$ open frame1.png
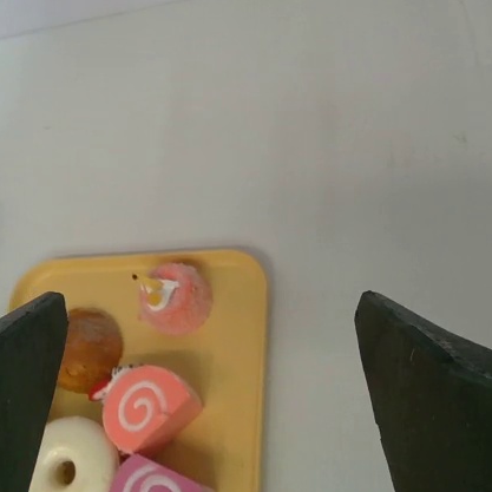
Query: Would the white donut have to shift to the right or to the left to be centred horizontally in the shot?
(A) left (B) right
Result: (B) right
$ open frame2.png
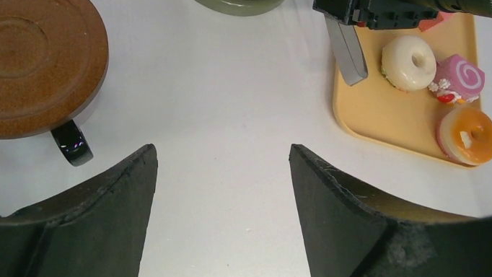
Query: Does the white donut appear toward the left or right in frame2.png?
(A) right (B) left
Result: (A) right
